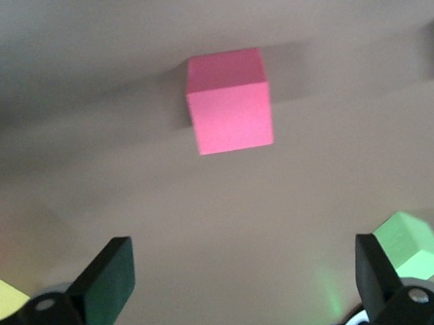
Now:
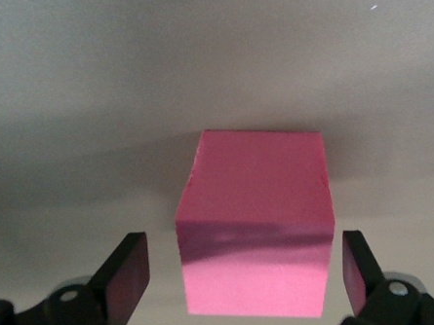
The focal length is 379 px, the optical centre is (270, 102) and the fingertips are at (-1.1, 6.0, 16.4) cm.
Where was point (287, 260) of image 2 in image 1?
[248, 108]
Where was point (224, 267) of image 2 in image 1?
[215, 118]
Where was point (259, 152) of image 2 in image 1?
[224, 61]
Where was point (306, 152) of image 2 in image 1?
[250, 57]
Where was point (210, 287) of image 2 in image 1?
[210, 133]
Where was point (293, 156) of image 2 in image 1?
[243, 60]
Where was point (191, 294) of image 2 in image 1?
[200, 139]
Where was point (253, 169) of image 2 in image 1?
[222, 69]
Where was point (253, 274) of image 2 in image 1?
[231, 120]
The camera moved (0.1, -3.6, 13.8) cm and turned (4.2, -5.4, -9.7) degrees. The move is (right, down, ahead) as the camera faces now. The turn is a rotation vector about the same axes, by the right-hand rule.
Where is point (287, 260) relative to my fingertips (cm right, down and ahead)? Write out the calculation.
In image 1: (248, 108)
Lens distortion: small
With the camera's turn undone = (248, 108) rotated by (-4.2, 5.4, 9.7) degrees = (281, 135)
Disparity in y = 135 - 260 = -125 px
Pixels from centre = 135 - 102 = 33 px
Depth = (focal length · move down - pixels from centre · move ahead) / disparity = (379 · (-3.6) - 33 · 13.8) / (-125) = (-1364.4 - 455.4) / (-125) = -1819.8 / (-125) = 14.6 cm
Right of the camera = (x - centre x) · depth / focal length = (287 - 270) · 14.6 / 379 = 0.7 cm
Down from the camera = (y - centre y) · depth / focal length = (260 - 102) · 14.6 / 379 = 6.1 cm
From the fingertips = (right, down, depth) - fingertips = (0.7, 6.1, 14.6) - (-1.1, 6.0, 16.4) = (1.8, 0.1, -1.8) cm
Between the fingers? yes
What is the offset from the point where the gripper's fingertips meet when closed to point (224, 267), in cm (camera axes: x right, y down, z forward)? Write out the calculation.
In image 1: (215, 118)
Lens distortion: small
With the camera's turn undone = (215, 118) rotated by (-4.2, 5.4, 9.7) degrees = (247, 139)
Disparity in y = 139 - 267 = -128 px
Pixels from centre = 139 - 102 = 37 px
Depth = (focal length · move down - pixels from centre · move ahead) / disparity = (379 · (-3.6) - 37 · 13.8) / (-128) = (-1364.4 - 510.6) / (-128) = -1875 / (-128) = 14.6 cm
Right of the camera = (x - centre x) · depth / focal length = (224 - 270) · 14.6 / 379 = -1.8 cm
Down from the camera = (y - centre y) · depth / focal length = (267 - 102) · 14.6 / 379 = 6.4 cm
From the fingertips = (right, down, depth) - fingertips = (-1.8, 6.4, 14.6) - (-1.1, 6.0, 16.4) = (-0.7, 0.4, -1.8) cm
Between the fingers? yes
